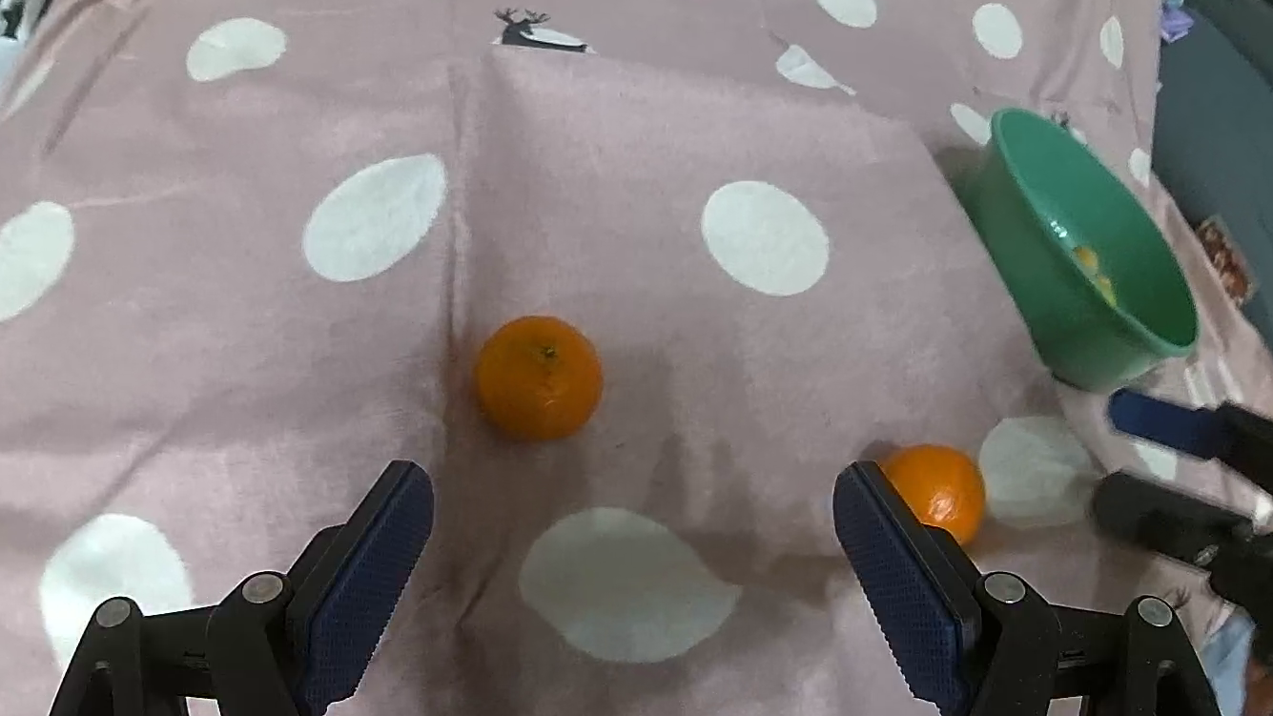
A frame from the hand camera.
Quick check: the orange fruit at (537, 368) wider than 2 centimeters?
Yes
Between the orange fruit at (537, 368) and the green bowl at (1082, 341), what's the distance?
That's roughly 29.0 centimeters.
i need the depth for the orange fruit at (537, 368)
About 18.5 centimeters from the camera.
